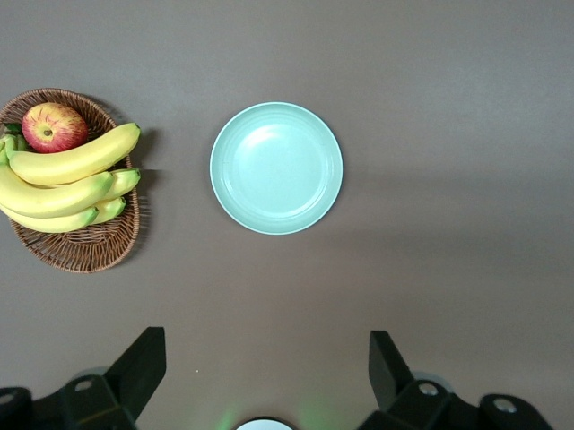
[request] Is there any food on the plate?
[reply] No, the plate is empty.
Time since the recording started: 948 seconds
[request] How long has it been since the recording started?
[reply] It has been 948 seconds since the recording started.
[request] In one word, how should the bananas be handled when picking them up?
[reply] Gently
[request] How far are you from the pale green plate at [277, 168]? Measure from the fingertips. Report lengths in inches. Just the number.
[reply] 15.8
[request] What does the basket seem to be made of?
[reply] Woven wicker
